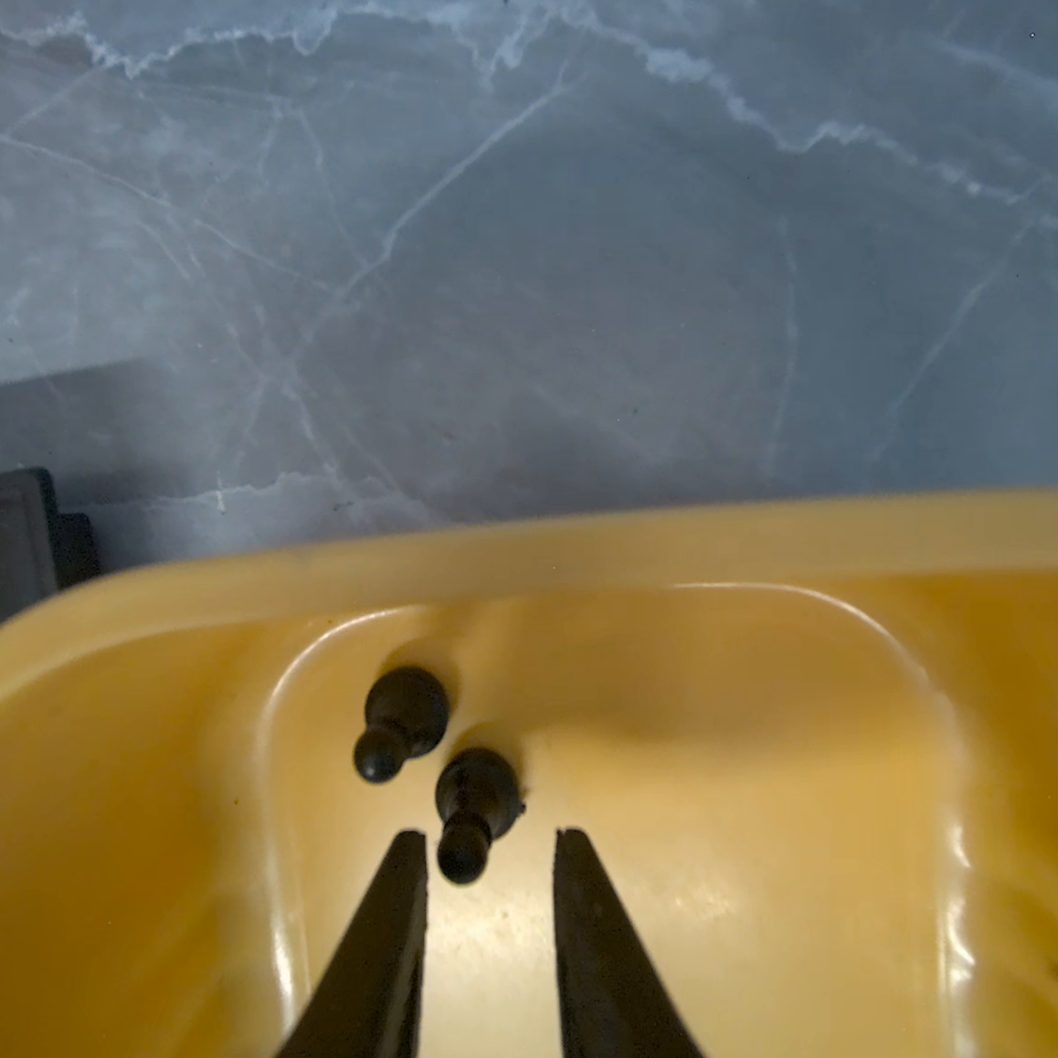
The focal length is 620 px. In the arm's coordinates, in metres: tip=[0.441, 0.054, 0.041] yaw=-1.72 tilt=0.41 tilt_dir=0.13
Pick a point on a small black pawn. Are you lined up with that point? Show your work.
Small black pawn: at (473, 805)
Where the gripper would land: (485, 837)
Gap right in the picture ≈ -0.002 m
Gap up in the picture ≈ 0.002 m
Picture right, in the arm's axes = (cos(yaw), sin(yaw)) = (cos(-1.72), sin(-1.72)) = (-0.149, -0.989)
Picture up, in the arm's axes = (-sin(yaw), cos(yaw)) = (0.989, -0.149)
Move = gap right × picture right + gap up × picture up = -0.002 × (-0.149, -0.989) + 0.002 × (0.989, -0.149) = (0.002, 0.002) m
Target = tip + move = (0.441, 0.054) + (0.002, 0.002) = (0.443, 0.056) m
Distance to move = √(0.002² + 0.002²) = 0.003 m
Lined up (within 0.02 m)? 0.003 < 0.02, so yes
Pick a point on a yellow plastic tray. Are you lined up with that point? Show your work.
Yellow plastic tray: at (676, 540)
Where the gripper would land: (485, 837)
Gap right in the picture ≈ 0.021 m
Gap up in the picture ≈ 0.051 m
Picture right, in the arm's axes = (cos(yaw), sin(yaw)) = (cos(-1.72), sin(-1.72)) = (-0.149, -0.989)
Picture up, in the arm's axes = (-sin(yaw), cos(yaw)) = (0.989, -0.149)
Move = gap right × picture right + gap up × picture up = 0.021 × (-0.149, -0.989) + 0.051 × (0.989, -0.149) = (0.047, -0.028) m
Target = tip + move = (0.441, 0.054) + (0.047, -0.028) = (0.488, 0.026) m
Distance to move = √(0.047² + (-0.028)²) = 0.055 m
Lined up (within 0.02 m)? 0.055 ≥ 0.02, so no
